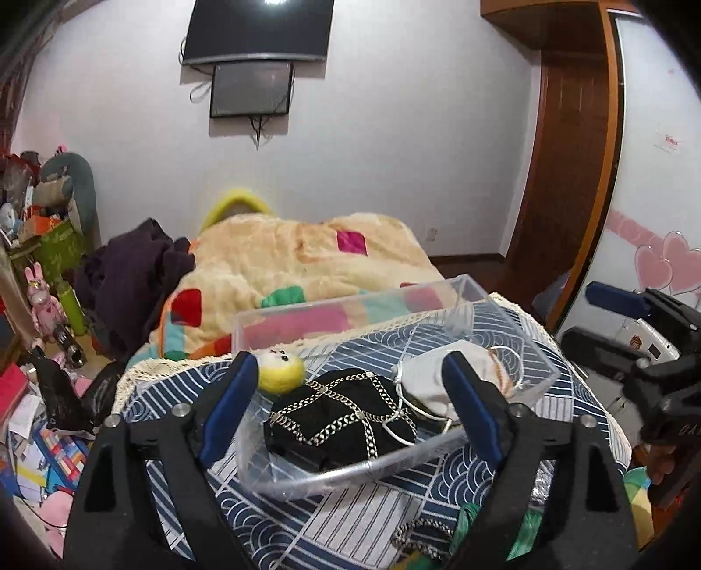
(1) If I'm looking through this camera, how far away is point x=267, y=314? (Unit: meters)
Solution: Maybe 0.240 meters.
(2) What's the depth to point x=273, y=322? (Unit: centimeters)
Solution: Its depth is about 24.7 centimeters.
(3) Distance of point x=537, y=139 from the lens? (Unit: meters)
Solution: Close to 1.596 meters.
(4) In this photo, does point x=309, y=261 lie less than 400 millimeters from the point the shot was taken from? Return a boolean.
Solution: False
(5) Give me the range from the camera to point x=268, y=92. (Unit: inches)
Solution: About 39.8 inches.
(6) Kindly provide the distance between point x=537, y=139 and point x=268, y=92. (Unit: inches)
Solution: I'd say 80.5 inches.
